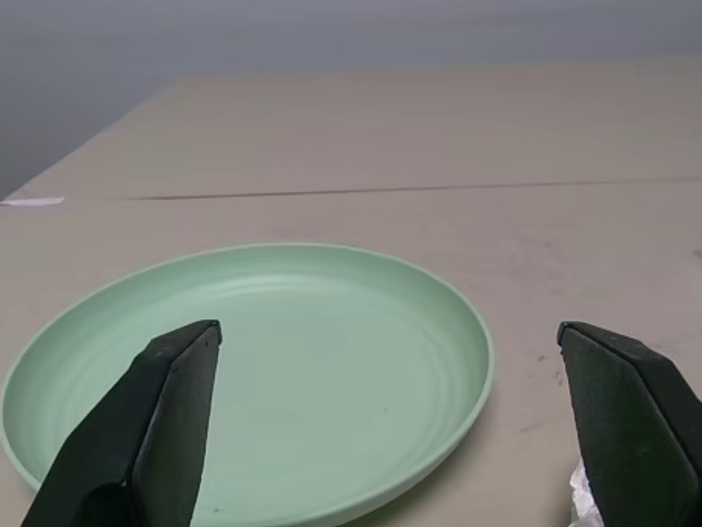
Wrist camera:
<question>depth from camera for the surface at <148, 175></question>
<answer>563 millimetres</answer>
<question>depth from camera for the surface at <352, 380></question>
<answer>258 millimetres</answer>
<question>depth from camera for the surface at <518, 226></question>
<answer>413 millimetres</answer>
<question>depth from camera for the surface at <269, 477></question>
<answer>208 millimetres</answer>
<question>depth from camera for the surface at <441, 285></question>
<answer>284 millimetres</answer>
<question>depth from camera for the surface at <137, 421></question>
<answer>82 millimetres</answer>
